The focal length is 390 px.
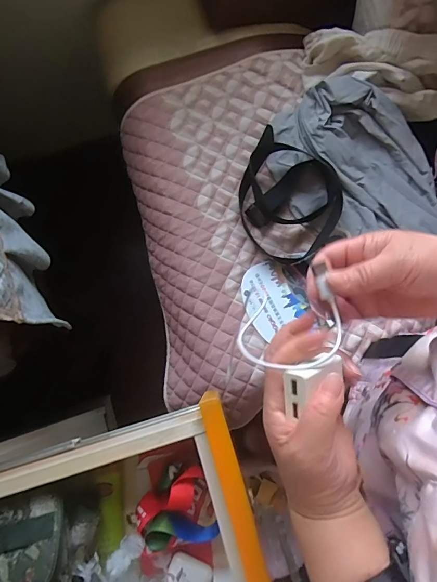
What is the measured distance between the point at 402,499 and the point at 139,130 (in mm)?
756

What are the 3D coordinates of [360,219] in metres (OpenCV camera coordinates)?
(0.262, -0.133, 0.713)

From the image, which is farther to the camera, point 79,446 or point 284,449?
point 79,446

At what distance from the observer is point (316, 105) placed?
72.0 centimetres

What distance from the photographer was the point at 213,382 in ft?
2.272

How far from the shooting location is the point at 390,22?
27.68 inches

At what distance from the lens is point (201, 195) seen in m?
0.739

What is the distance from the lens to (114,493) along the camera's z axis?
50.5 cm

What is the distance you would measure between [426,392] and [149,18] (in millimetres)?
904

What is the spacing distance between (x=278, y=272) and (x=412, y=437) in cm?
47.1

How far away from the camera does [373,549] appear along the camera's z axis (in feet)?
0.867

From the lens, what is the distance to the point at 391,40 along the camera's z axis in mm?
704

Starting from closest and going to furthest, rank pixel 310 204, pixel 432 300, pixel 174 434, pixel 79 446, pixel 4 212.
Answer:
pixel 432 300 < pixel 174 434 < pixel 79 446 < pixel 4 212 < pixel 310 204

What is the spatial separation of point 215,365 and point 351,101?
21.36 inches

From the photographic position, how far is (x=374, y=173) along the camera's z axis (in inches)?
28.81

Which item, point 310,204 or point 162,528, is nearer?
point 162,528

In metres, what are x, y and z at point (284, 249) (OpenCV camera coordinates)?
(0.125, -0.080, 0.737)

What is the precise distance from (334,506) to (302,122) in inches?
26.07

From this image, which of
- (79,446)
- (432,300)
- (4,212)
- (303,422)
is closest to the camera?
(303,422)

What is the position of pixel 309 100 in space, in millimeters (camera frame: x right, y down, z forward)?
(170, -358, 726)

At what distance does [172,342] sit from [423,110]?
0.672 m

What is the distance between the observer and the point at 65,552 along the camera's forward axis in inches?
16.54

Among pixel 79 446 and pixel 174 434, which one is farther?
pixel 79 446
